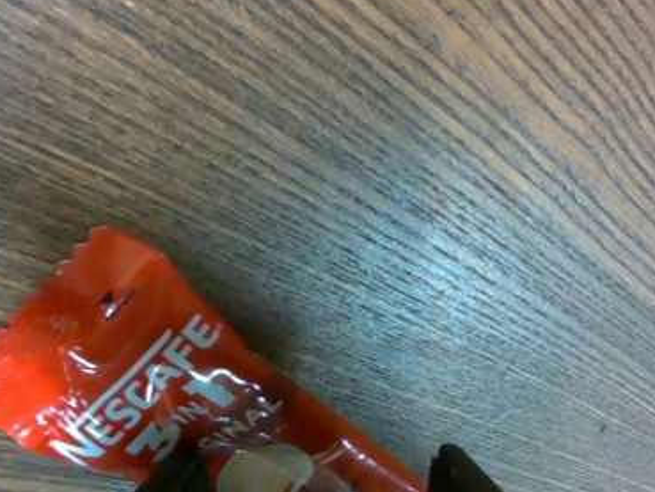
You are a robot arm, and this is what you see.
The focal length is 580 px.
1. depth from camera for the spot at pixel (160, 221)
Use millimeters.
83 millimeters or so.
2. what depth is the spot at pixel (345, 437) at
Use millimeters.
102 millimeters from the camera.
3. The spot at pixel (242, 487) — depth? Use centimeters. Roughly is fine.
Maybe 9 centimeters.
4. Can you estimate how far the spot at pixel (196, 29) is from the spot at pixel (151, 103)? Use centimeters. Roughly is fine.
1 centimeter
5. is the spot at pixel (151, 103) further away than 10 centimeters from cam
Nope.
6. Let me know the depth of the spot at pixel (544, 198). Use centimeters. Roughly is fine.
About 12 centimeters from the camera.
